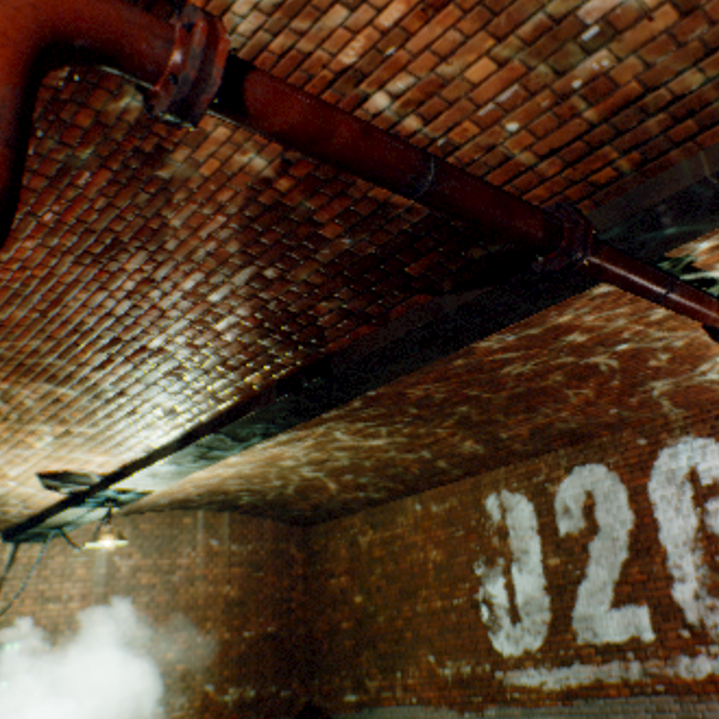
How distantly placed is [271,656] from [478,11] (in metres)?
12.2

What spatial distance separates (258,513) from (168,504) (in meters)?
1.86

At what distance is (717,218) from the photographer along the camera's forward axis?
11.4 ft

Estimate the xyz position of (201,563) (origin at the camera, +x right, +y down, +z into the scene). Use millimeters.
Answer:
(-2485, 3344, 12641)

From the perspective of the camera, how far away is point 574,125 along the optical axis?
3.12 meters

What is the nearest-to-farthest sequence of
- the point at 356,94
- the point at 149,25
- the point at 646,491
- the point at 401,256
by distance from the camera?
the point at 149,25 < the point at 356,94 < the point at 401,256 < the point at 646,491

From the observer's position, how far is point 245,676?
41.0ft

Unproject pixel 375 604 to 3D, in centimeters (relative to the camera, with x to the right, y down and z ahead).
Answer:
(38, 400, 1199)

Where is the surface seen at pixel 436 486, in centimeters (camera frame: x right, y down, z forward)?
(130, 200, 1124)

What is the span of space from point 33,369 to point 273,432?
200 centimetres

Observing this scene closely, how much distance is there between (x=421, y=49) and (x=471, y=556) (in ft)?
28.8

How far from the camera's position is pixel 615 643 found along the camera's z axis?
8.33 metres

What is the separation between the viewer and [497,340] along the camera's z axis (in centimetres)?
586

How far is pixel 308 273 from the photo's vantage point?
4511 millimetres

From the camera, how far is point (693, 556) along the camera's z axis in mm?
7664

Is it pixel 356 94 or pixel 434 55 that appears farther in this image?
pixel 356 94

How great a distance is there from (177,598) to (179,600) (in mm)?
53

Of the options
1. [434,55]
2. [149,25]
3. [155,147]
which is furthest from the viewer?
[155,147]

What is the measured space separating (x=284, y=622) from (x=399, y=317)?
979cm

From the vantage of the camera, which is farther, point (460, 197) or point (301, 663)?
point (301, 663)

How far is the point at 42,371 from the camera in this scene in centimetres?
618

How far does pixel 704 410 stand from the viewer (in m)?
7.78
